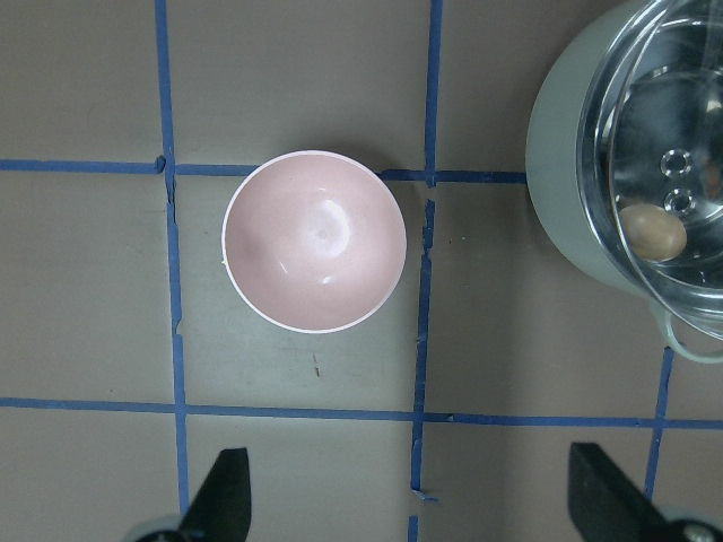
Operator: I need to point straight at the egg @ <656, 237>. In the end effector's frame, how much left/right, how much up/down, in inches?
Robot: Aligning the claw with the egg @ <656, 237> in the gripper's frame takes 8.7 in to the right and 2.3 in up.
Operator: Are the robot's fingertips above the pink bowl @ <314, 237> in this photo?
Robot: No.
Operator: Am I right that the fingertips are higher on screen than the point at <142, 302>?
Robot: No.
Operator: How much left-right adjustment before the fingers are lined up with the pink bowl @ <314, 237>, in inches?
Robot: For the pink bowl @ <314, 237>: 2.3 in to the left.
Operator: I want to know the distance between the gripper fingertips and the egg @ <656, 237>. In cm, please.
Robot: That's about 34.7 cm.
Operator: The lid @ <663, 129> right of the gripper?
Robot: yes
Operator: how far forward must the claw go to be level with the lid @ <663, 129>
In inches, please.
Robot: Still 11.0 in.
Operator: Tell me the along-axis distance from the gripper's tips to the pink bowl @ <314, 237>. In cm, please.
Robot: About 32.8 cm, forward only.
